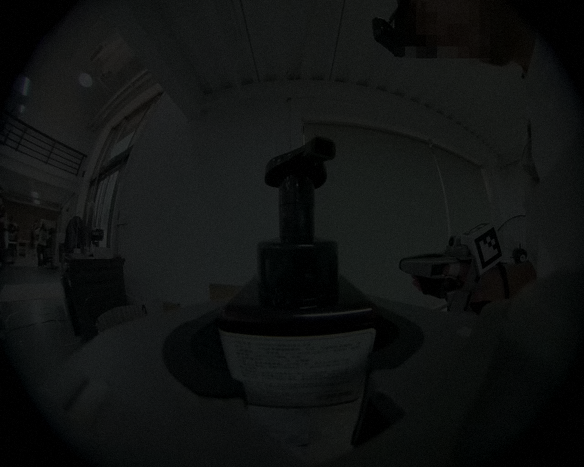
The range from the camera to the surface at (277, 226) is 96.4 centimeters.
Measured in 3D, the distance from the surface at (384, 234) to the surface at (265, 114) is 154.8 centimeters.
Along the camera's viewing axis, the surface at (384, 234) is 107.4 centimeters out.
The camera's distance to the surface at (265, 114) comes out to 105.2 centimeters.
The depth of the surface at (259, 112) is 105.5 centimeters.
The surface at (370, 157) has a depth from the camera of 113.8 centimeters.
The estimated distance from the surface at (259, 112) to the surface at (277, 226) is 113.4 centimeters.
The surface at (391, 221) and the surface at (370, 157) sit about 64.6 centimeters from each other.
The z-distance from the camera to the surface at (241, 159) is 101.6 centimeters.
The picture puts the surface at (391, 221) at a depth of 108.1 centimeters.
